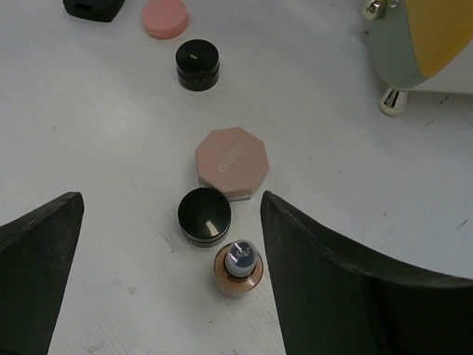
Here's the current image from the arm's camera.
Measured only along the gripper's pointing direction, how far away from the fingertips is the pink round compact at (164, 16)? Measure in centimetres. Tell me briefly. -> Roughly 32 cm.
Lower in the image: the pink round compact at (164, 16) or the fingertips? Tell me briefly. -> The fingertips are lower in the image.
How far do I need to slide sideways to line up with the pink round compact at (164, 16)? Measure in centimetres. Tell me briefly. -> 2 cm left.
